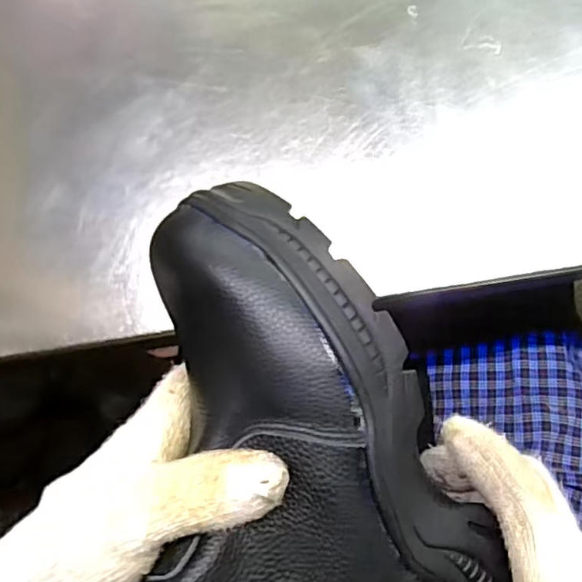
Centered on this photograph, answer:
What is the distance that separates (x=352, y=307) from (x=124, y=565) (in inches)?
5.24

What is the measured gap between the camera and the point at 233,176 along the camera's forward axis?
1.200ft

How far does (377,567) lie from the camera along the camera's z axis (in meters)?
0.228

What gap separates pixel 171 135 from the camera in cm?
37.9

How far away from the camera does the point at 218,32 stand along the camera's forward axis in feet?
1.250

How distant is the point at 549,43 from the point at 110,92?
263mm

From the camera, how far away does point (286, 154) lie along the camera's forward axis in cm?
35.9

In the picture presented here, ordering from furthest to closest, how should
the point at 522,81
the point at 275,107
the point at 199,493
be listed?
the point at 275,107 → the point at 522,81 → the point at 199,493

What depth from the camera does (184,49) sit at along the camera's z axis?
1.265 feet

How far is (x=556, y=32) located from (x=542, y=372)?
253 millimetres

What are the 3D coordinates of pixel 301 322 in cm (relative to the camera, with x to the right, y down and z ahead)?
(0.7, 1.4, 24.4)

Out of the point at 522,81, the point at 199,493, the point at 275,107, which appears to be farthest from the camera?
the point at 275,107

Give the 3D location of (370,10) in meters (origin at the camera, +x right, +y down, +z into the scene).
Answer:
(0.053, -0.167, 0.358)

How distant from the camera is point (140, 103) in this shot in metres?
0.388

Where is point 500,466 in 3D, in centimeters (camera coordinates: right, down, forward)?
(9.4, 7.9, 23.5)

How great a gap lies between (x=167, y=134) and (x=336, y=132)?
10.2cm

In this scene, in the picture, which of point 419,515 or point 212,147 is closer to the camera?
point 419,515

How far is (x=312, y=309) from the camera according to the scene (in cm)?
24.5

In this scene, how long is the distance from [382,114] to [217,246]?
0.146 metres

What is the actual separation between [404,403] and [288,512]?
0.216ft

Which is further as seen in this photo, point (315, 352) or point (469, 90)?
point (469, 90)

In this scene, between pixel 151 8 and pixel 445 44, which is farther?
pixel 151 8

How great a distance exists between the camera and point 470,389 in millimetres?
462
